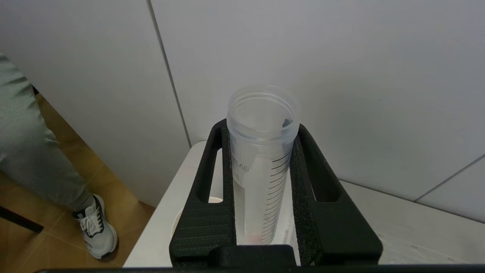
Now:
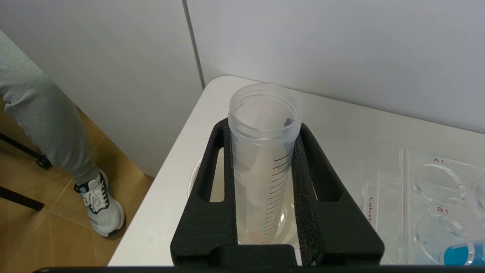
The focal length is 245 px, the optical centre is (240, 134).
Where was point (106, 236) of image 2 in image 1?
[99, 259]
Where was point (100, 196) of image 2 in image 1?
[95, 221]
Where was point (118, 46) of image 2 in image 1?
[127, 113]
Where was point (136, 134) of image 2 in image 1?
[135, 169]
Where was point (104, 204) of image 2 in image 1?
[99, 229]
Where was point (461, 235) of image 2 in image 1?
hidden
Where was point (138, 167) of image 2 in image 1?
[133, 194]
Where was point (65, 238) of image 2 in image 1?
[61, 260]
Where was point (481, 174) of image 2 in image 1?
hidden
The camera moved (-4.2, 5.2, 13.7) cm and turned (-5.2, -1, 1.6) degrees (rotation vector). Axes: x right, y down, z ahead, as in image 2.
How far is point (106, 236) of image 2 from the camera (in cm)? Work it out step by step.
In image 1: (99, 259)
Lens distortion: small
Corrected for the turn = (99, 259) rotated by (5.2, 1, -1.6) degrees = (113, 235)
Parallax in x = 113 - 106 = 7 px, too small to triangulate
Estimated depth: about 94.3 cm
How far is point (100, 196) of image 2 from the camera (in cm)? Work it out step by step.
In image 1: (95, 221)
Lens distortion: small
Corrected for the turn = (95, 221) rotated by (5.2, 1, -1.6) degrees = (107, 200)
Parallax in x = 107 - 100 = 7 px, too small to triangulate
Estimated depth: about 93.8 cm
